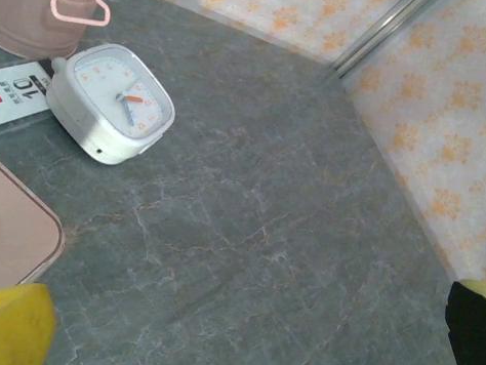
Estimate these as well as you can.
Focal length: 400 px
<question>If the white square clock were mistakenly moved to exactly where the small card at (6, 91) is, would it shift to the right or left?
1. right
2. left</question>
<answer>2</answer>
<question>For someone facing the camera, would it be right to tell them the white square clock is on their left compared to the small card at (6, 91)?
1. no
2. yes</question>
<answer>2</answer>
